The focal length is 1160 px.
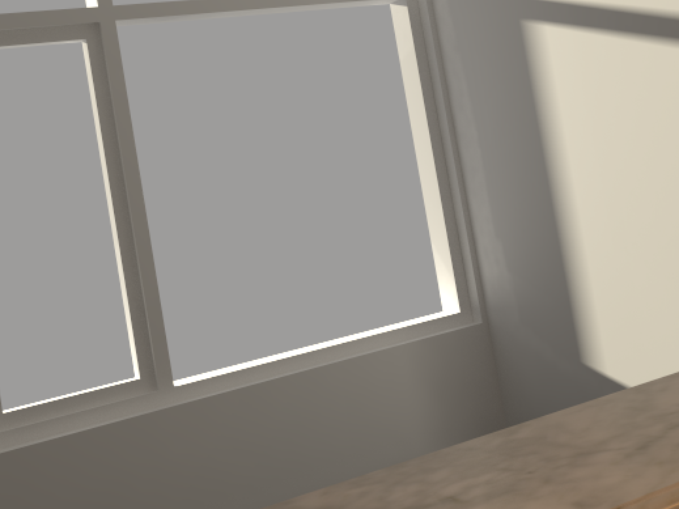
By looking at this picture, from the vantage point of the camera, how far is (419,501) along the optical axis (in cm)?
102

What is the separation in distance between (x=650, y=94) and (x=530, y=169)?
865 mm

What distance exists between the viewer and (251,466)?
4994 mm

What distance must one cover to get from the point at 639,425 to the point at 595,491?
0.64 ft

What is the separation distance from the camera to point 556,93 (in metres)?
4.76

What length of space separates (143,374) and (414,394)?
1248 millimetres

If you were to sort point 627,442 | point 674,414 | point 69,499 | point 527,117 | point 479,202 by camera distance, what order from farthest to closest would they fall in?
point 479,202 → point 527,117 → point 69,499 → point 674,414 → point 627,442

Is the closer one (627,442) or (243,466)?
(627,442)

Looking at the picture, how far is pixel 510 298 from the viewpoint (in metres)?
5.36

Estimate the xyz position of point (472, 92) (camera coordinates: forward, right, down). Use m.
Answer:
(5.30, 0.62, -0.75)

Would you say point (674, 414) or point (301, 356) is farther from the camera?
point (301, 356)

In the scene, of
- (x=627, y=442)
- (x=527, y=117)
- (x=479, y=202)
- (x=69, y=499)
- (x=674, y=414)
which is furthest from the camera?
(x=479, y=202)

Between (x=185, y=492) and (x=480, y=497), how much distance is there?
4.00m

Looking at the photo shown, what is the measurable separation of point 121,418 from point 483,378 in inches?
67.8

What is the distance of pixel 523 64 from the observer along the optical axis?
194 inches

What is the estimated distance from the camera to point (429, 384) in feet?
17.7

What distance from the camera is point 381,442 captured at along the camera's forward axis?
528cm

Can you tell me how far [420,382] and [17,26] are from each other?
2356mm

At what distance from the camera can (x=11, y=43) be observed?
4.64 metres

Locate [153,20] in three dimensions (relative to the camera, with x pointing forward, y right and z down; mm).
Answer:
(4968, -804, -1012)

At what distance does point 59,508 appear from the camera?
15.2ft

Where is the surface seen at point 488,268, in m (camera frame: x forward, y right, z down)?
(5.47, 0.71, 0.07)

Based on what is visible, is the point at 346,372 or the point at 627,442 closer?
the point at 627,442
